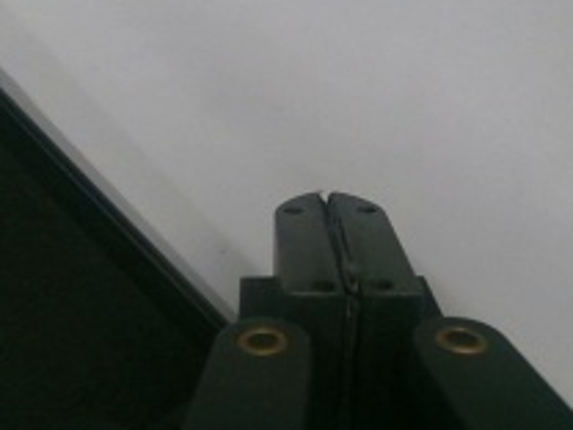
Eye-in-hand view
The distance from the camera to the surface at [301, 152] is 138 mm.
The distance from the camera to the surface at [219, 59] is 144 mm.
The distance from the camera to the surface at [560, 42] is 162 mm.
